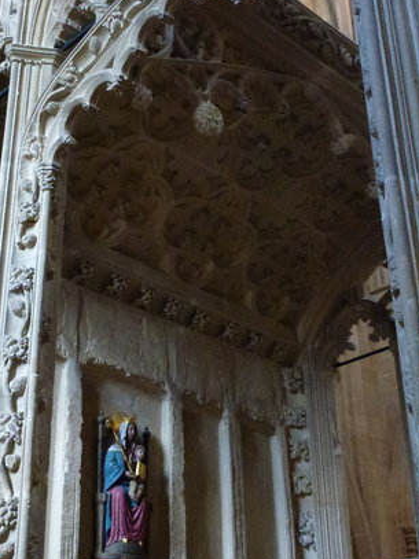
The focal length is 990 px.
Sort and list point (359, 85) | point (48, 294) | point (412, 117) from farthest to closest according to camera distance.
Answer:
point (359, 85)
point (48, 294)
point (412, 117)

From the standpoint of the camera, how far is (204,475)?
8478mm

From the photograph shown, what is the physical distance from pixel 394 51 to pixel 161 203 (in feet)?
14.7

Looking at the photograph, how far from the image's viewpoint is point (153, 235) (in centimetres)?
839

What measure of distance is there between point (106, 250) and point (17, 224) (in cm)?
217

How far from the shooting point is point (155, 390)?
8311 mm

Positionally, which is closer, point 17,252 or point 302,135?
point 17,252

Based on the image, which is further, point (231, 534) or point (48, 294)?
point (231, 534)

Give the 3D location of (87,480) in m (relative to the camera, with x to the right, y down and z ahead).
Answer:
(-0.92, 1.50, 7.50)

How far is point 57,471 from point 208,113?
2893 millimetres

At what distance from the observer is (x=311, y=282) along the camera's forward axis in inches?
378

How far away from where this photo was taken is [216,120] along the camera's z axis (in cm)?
756

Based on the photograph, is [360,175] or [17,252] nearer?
[17,252]

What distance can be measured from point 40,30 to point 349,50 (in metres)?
2.65

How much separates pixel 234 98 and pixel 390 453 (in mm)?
8404

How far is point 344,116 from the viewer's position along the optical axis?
8.12 metres

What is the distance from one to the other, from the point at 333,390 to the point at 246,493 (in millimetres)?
1451

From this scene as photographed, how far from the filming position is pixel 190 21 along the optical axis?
7.24 m

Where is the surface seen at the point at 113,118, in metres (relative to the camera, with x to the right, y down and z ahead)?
(-0.75, -1.25, 7.65)

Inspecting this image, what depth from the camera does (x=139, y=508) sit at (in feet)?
24.4

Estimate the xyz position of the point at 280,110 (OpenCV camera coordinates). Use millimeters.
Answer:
(580, -1374, 8074)

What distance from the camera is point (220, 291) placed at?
908 cm

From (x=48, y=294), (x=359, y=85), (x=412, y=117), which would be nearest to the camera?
(x=412, y=117)
